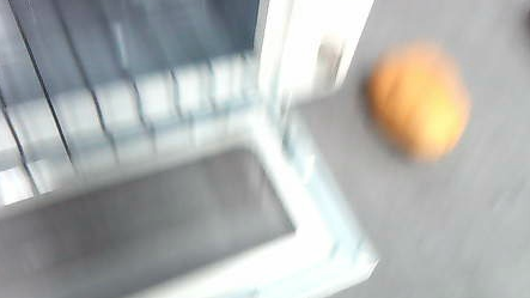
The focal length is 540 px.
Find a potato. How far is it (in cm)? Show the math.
Location: (419, 102)
Opposite edges: (394, 51), (445, 153)
Size in pixels = √((445 − 394)² + (153 − 51)²) = 114 px
Physical size ≈ 9.2 cm
Distance = focal length × physical size ÷ size in pixels = 540 × 9.2 ÷ 114 = 43.6 cm
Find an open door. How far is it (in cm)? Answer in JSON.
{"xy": [142, 243], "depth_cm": 37.9}
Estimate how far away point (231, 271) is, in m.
0.34
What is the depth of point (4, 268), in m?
0.35
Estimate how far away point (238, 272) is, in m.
0.34
